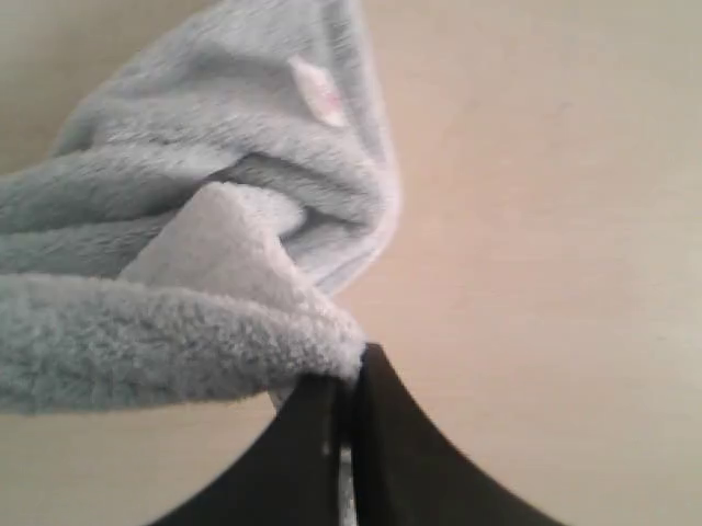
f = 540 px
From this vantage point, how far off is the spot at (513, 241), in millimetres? 299
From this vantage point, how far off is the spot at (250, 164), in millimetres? 237
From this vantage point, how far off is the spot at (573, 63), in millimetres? 296
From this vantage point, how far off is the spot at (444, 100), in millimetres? 285
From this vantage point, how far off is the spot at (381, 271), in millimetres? 285
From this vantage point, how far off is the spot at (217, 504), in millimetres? 62
